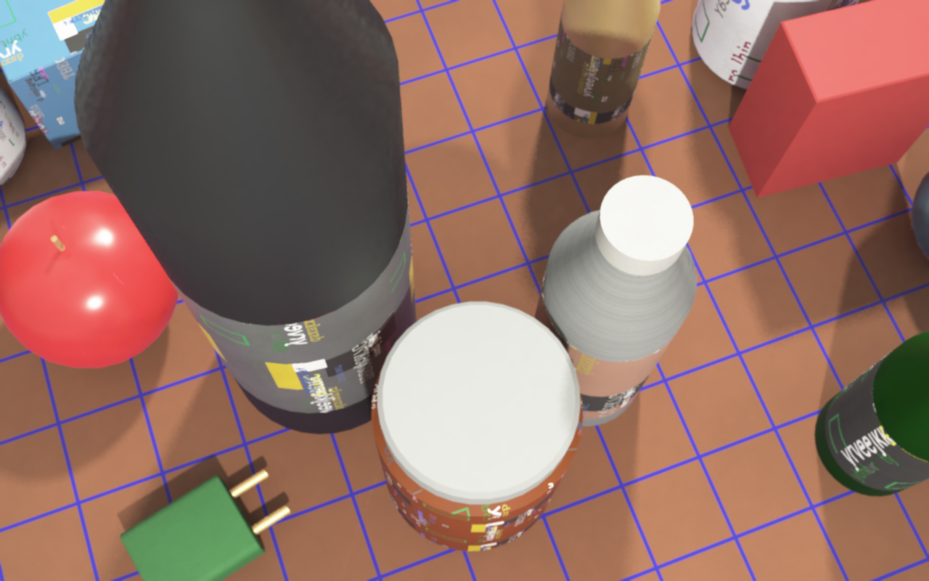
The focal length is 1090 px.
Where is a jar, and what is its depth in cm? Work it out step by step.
Pixel: (475, 423)
Edge pixels: (379, 374), (564, 473)
Apparent size = sqrt((564 - 379)^2 + (473 - 374)^2) = 210 px
Real size ≈ 7.5 cm
Distance = focal length * real size / apparent size = 1090 * 7.5 / 210 = 38.9 cm
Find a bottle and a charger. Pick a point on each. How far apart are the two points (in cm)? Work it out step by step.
Bottle: at (620, 290), depth ≈ 37.0 cm
Charger: at (199, 534), depth ≈ 46.3 cm
Difference in the image plane ≈ 19.5 cm
Depth difference = 46.3 - 37.0 = 9.3 cm
Distance = sqrt(difference in the image plane^2 + depth difference^2) = sqrt(19.5^2 + 9.3^2) = 21.6 cm
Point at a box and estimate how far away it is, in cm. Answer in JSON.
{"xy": [836, 95], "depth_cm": 45.8}
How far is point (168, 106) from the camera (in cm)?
25.8
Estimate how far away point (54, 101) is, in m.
0.513
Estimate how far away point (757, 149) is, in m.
0.529
